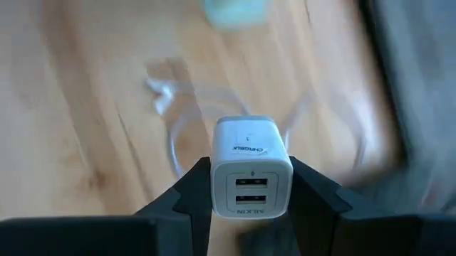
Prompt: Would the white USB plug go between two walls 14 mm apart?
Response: no

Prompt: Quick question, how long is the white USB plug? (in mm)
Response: ~45 mm

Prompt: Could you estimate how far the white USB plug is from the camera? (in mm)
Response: ~82 mm

